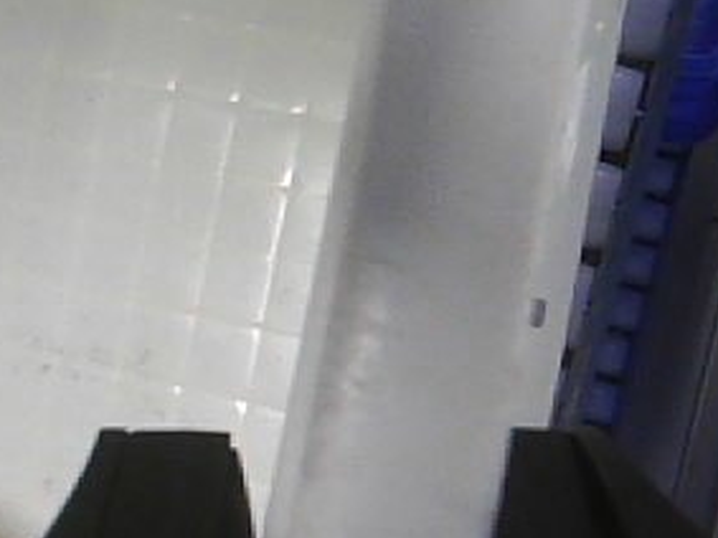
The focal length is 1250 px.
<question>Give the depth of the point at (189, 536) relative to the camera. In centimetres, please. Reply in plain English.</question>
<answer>The point at (189, 536) appears at a camera distance of 10.0 cm.</answer>
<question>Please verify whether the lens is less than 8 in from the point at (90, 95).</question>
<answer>No.</answer>
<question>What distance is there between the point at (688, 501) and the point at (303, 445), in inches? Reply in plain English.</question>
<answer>The segment joining the point at (688, 501) and the point at (303, 445) has a length of 11.0 in.</answer>
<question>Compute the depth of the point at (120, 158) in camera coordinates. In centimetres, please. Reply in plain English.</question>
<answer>The point at (120, 158) sits 31.5 cm from the camera.</answer>
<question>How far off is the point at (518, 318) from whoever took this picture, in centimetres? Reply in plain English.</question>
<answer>Relative to the camera, the point at (518, 318) sits at a depth of 9.7 cm.</answer>
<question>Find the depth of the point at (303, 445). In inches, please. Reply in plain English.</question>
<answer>In camera coordinates, the point at (303, 445) has a depth of 3.8 in.</answer>
